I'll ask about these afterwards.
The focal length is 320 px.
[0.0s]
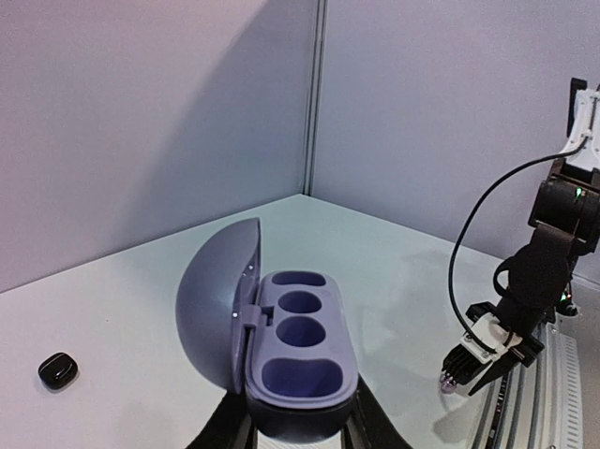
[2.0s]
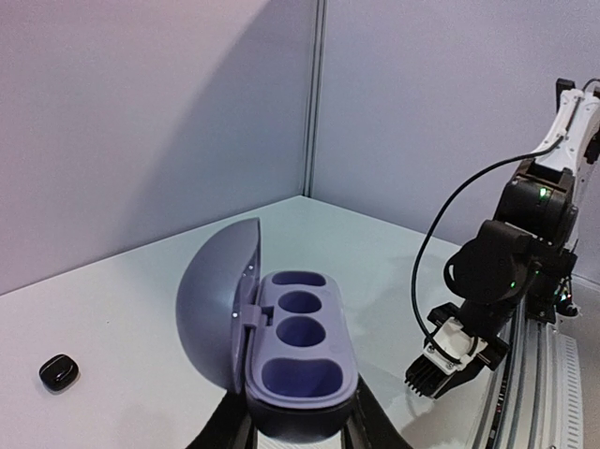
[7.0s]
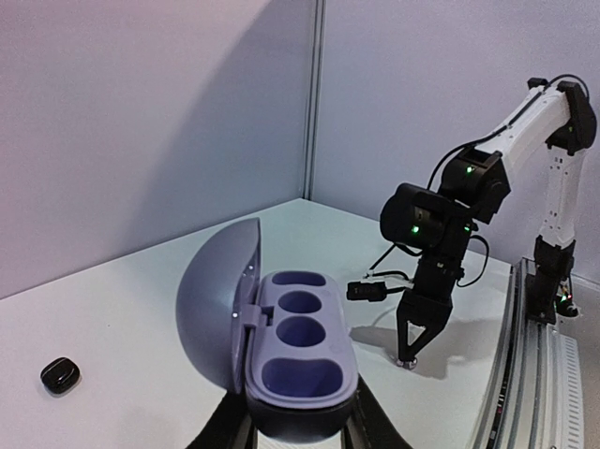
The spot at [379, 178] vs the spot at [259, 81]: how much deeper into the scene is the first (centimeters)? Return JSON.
{"estimate_cm": 14.4}
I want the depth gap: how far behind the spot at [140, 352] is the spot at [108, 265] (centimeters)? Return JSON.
{"estimate_cm": 19.8}
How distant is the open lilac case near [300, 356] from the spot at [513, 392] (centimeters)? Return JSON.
{"estimate_cm": 44.8}
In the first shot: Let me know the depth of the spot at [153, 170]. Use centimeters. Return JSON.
{"estimate_cm": 64.1}
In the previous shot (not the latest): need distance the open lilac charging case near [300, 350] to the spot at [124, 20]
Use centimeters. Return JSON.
{"estimate_cm": 66.7}
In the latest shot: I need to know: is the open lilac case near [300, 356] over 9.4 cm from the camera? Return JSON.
{"estimate": false}
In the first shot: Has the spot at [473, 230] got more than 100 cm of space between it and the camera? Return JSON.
{"estimate": false}
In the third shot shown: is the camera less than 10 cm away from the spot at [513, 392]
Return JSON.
{"estimate": false}
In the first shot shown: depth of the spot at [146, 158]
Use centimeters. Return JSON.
{"estimate_cm": 61.6}
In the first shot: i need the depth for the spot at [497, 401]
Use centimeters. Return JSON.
{"estimate_cm": 31.7}
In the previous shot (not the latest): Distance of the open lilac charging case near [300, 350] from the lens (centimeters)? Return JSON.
{"estimate_cm": 7.2}
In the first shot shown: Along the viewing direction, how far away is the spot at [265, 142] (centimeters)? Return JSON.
{"estimate_cm": 89.8}
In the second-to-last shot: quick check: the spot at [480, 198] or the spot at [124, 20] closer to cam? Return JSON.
{"estimate": "spot at [124, 20]"}
